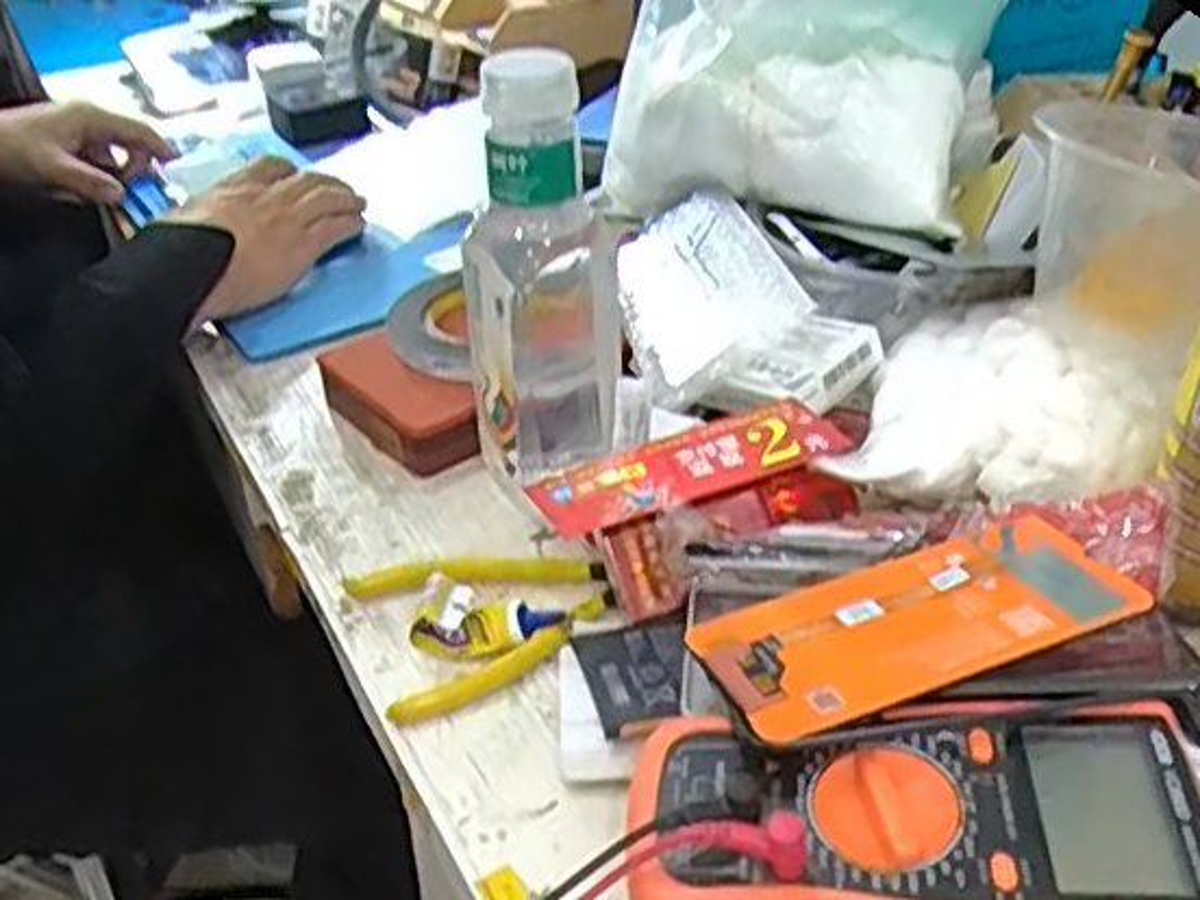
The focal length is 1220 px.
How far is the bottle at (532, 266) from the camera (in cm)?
56.0
